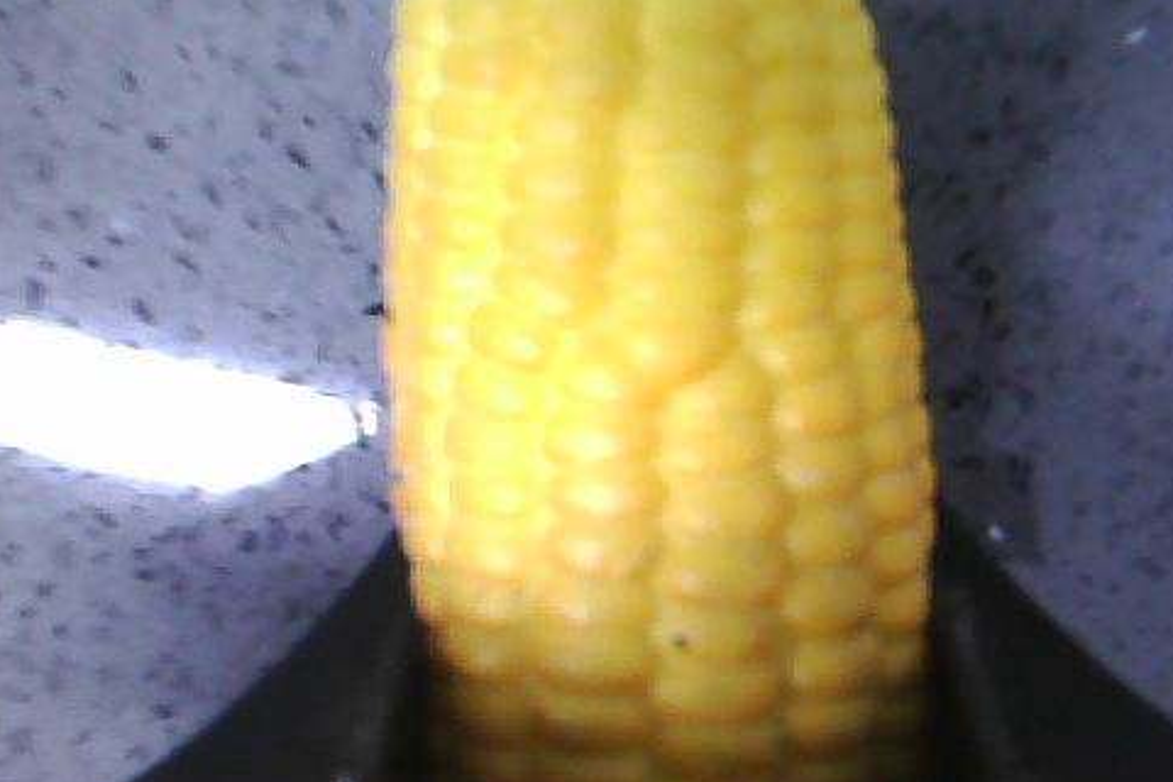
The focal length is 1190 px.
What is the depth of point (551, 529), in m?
0.082
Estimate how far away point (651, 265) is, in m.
0.084
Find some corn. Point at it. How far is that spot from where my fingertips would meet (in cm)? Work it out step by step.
Where the fingertips would meet: at (659, 565), depth ~ 11.7 cm
Corn: at (651, 345), depth ~ 8.2 cm
Ahead = object depth - fingertip depth = 8.2 - 11.7 = -3.5 cm
Right of the fingertips ~ -0.1 cm
Down from the fingertips ~ -2.5 cm
Total distance = sqrt(ahead**2 + right**2 + down**2) = sqrt((-3.5)**2 + (-0.1)**2 + (-2.5)**2) = 4.3 cm
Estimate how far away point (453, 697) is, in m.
0.082
